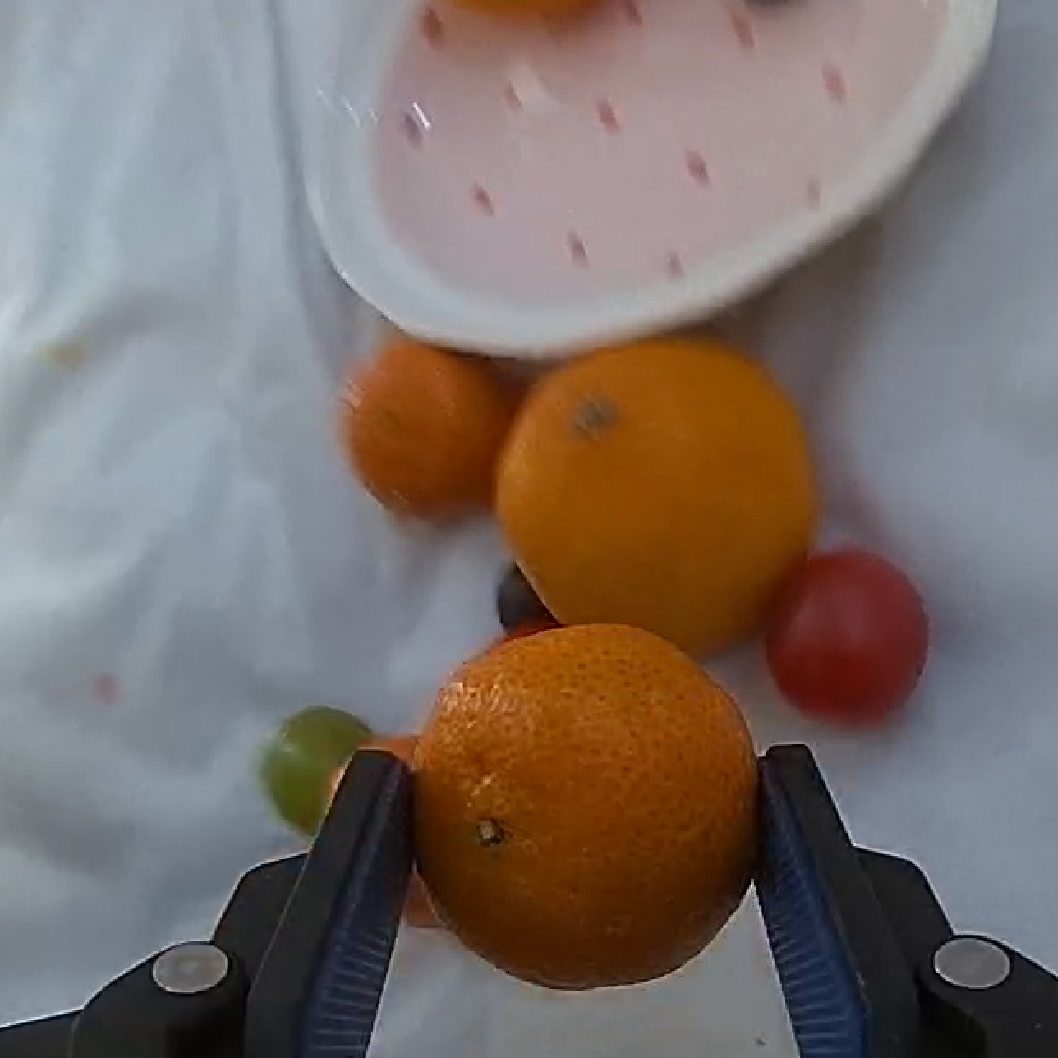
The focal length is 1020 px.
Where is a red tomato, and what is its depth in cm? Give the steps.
Position in the image: (845, 636)
Edges: (820, 722), (876, 554)
Size in pixels = √((876 − 820)² + (722 − 554)²) = 177 px
True size ≈ 3.2 cm
Depth = focal length × true size / size in pixels = 1020 × 3.2 / 177 = 18.4 cm
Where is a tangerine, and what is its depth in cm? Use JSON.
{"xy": [585, 804], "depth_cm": 10.3}
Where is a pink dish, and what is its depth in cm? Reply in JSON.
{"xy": [927, 78], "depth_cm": 18.9}
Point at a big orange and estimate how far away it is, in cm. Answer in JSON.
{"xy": [656, 500], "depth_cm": 17.8}
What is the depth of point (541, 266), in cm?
25.0
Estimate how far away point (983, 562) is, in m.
0.176
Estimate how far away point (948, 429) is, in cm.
18.5
